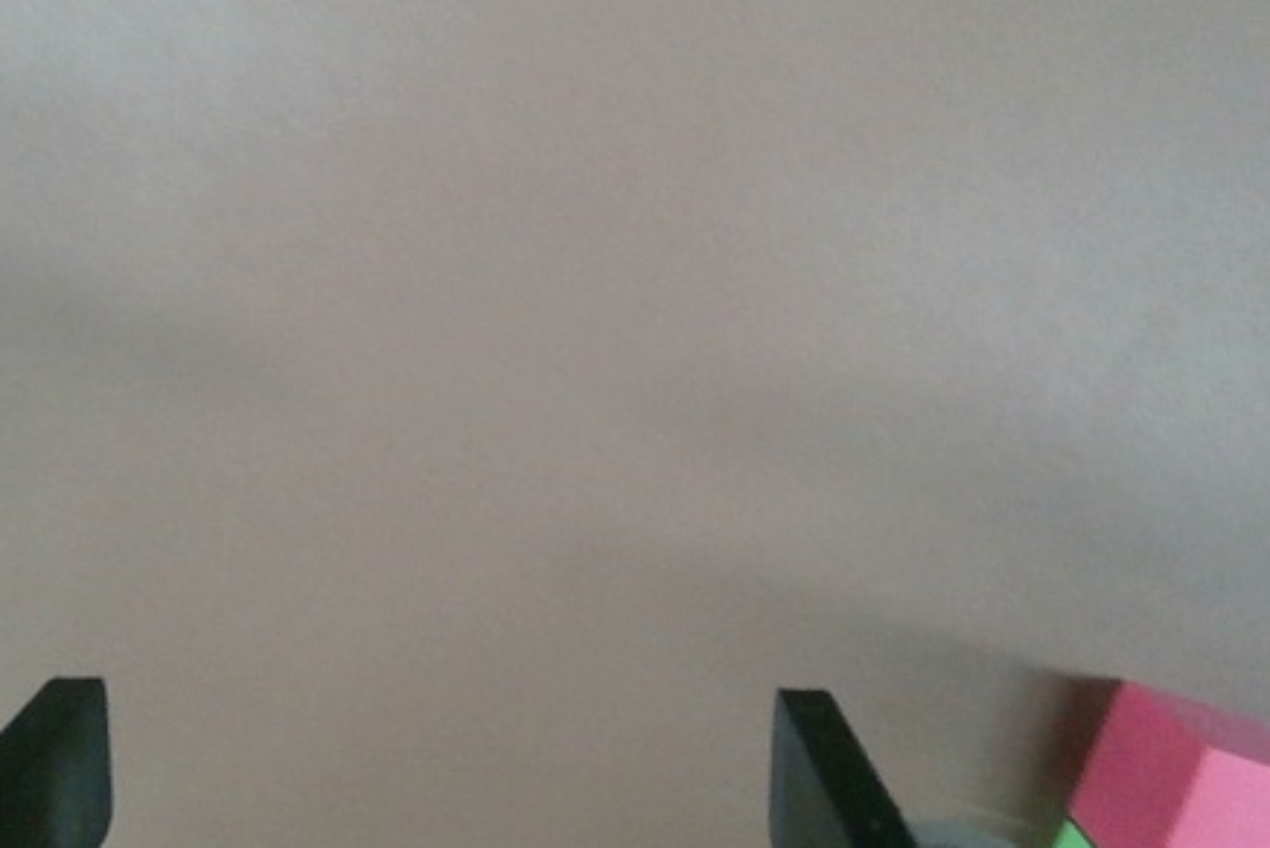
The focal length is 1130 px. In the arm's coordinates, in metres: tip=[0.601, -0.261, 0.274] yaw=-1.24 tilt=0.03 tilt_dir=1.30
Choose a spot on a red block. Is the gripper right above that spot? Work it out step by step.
Red block: at (1216, 802)
Going straight down, the gripper lands at: (506, 427)
Offset right in the picture ≈ 0.238 m
Offset up in the picture ≈ -0.118 m
Picture right, in the arm's axes = (cos(yaw), sin(yaw)) = (cos(-1.24), sin(-1.24)) = (0.325, -0.946)
Picture up, in the arm's axes = (-sin(yaw), cos(yaw)) = (0.946, 0.325)
Move = offset right × picture right + offset up × picture up = 0.238 × (0.325, -0.946) + (-0.118) × (0.946, 0.325) = (-0.034, -0.263) m
New position = tip + move = (0.601, -0.261) + (-0.034, -0.263) = (0.567, -0.524) m
Length of the move = √((-0.034)² + (-0.263)²) = 0.265 m
Lined up (within 0.02 m)? 0.265 ≥ 0.02, so no
